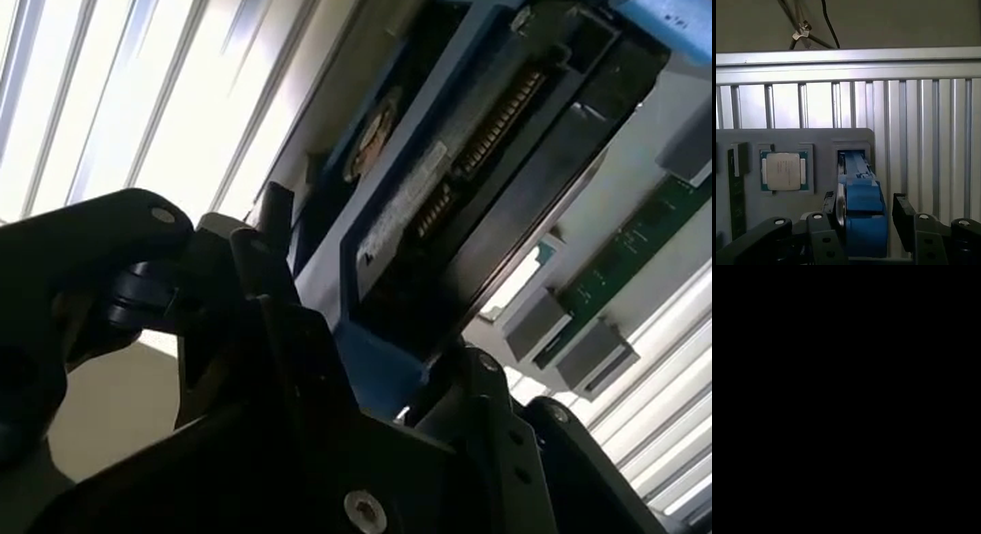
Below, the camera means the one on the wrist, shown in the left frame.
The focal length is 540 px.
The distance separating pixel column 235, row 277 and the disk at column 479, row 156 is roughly five centimetres.
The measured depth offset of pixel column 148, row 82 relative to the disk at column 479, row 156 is twelve centimetres.
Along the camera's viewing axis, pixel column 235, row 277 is eleven centimetres out.
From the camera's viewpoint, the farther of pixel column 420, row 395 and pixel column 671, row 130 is pixel column 671, row 130.
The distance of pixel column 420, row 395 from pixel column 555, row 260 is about seventeen centimetres.
